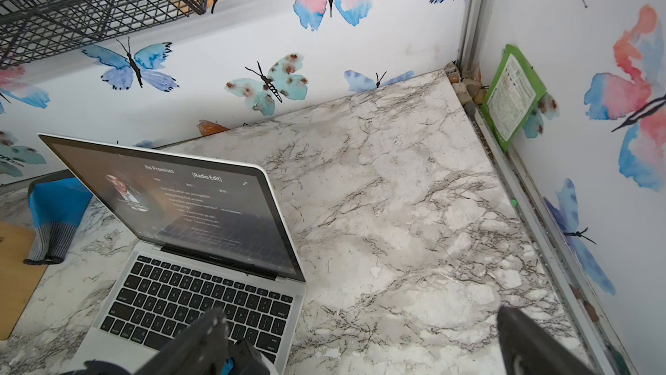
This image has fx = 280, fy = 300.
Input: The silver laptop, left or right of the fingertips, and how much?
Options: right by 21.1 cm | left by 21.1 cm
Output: left by 21.1 cm
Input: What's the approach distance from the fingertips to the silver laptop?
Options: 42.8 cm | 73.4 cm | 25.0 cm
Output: 25.0 cm
